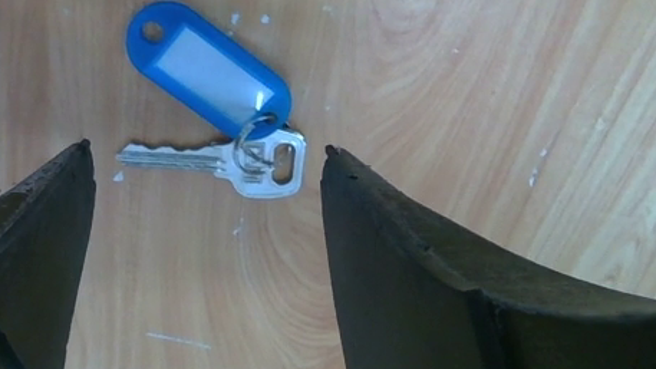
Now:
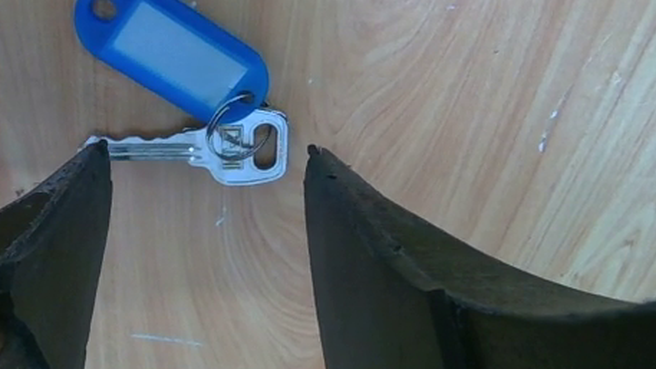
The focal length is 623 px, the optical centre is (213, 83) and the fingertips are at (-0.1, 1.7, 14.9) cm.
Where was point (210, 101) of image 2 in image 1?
[238, 119]
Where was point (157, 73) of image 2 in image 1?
[193, 92]
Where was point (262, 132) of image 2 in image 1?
[282, 151]
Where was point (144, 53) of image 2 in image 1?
[183, 73]
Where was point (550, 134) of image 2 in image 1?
[540, 170]
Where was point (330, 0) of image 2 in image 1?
[350, 38]
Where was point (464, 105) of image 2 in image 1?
[463, 139]
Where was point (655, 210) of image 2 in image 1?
[635, 248]
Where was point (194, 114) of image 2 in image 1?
[223, 130]
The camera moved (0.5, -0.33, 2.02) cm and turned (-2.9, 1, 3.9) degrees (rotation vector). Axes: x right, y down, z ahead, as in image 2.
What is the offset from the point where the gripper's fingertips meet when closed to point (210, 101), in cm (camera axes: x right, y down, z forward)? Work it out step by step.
In image 1: (238, 119)
Lens distortion: small, but the parallax is too slight for a reliable depth
Estimated depth ≈ 14.4 cm
Right of the camera = (x − centre x) × depth / focal length = (210 − 213) × 14.4 / 623 = -0.1 cm
Down from the camera = (y − centre y) × depth / focal length = (101 − 83) × 14.4 / 623 = 0.4 cm
From the fingertips = (right, down, depth) − fingertips = (-0.1, 0.4, 14.4) − (-0.1, 1.7, 14.9) = (0.0, -1.3, -0.5) cm
If I closed now, would that point be between the fingertips? maybe
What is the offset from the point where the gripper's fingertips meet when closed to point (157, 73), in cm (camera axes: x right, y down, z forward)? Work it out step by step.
In image 1: (193, 92)
Lens distortion: small
Corrected for the turn = (193, 92) rotated by (2.9, -1, -3.9) degrees = (182, 62)
Parallax in x = 182 − 157 = 25 px
Pixels from centre = 182 − 213 = -31 px
Depth = (focal length × move right − pixels from centre × move ahead) / parallax = (623 × 0.5 − (-31) × 2.02) / 25 = (311.5 − (-62.62)) / 25 = 374.12 / 25 = 15.0 cm
Right of the camera = (x − centre x) × depth / focal length = (157 − 213) × 15.0 / 623 = -1.3 cm
Down from the camera = (y − centre y) × depth / focal length = (73 − 83) × 15.0 / 623 = -0.2 cm
From the fingertips = (right, down, depth) − fingertips = (-1.3, -0.2, 15.0) − (-0.1, 1.7, 14.9) = (-1.2, -1.9, 0.1) cm
If I closed now, would that point be between the fingertips? no
